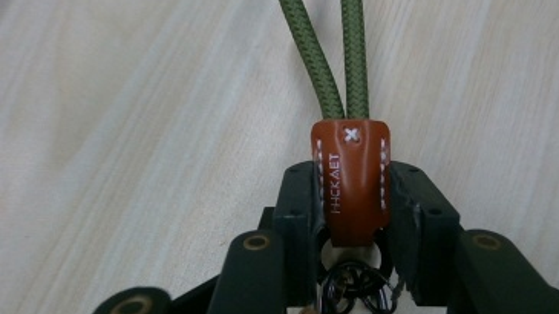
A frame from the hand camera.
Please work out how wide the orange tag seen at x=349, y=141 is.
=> 0.020 m.
